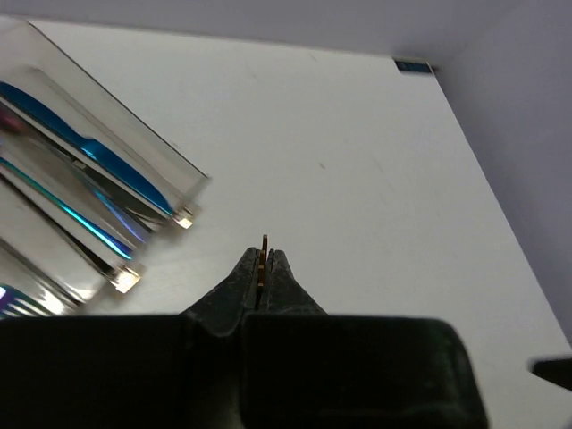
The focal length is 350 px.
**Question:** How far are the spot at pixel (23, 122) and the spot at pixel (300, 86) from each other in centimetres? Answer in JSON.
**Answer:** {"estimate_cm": 36.5}

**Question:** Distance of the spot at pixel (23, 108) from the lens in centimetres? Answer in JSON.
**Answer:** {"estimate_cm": 34.8}

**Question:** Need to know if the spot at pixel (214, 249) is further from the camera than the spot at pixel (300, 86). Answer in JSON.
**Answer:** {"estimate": false}

